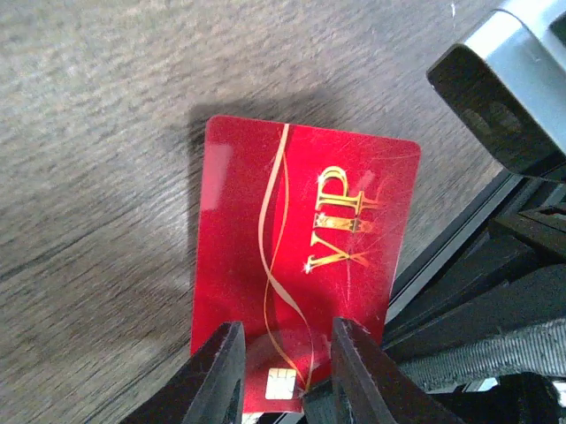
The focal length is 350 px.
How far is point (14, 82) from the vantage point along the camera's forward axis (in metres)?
0.07

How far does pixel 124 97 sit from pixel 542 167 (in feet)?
0.34

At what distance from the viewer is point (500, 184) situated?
18.3 centimetres

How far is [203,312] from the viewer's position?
3.60 inches

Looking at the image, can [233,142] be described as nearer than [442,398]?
Yes

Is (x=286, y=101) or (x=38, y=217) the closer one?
(x=38, y=217)

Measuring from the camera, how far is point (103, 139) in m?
0.08

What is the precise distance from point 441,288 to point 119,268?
0.291 feet

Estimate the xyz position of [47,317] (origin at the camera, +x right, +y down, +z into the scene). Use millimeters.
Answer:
(-54, 23, 77)

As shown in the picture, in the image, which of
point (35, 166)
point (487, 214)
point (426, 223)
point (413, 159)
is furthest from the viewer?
point (487, 214)

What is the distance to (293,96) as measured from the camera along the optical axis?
0.344ft

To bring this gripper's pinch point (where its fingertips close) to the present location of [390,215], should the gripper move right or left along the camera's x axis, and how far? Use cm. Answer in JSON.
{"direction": "right", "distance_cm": 2.8}

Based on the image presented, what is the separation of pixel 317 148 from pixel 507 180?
0.494ft

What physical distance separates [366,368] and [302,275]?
33mm

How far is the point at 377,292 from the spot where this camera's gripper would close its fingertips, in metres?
0.03

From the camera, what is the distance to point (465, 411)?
103 millimetres

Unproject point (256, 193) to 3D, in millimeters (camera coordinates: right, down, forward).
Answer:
(-8, -5, 87)

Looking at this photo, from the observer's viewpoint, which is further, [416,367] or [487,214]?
[487,214]

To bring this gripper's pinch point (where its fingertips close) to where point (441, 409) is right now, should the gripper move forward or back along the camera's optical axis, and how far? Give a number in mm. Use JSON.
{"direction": "back", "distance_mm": 43}

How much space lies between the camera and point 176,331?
94 millimetres

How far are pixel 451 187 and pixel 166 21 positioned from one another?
13.2 centimetres

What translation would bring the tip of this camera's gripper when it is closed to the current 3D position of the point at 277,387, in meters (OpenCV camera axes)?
(-0.003, 0.015, 0.005)

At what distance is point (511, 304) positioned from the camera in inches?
2.97

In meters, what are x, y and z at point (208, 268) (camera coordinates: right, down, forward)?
(-0.020, 0.014, 0.089)

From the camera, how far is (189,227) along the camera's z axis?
3.64 inches

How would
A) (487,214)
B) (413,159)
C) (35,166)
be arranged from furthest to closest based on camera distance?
(487,214) → (413,159) → (35,166)

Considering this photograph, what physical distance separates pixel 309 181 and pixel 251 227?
19mm
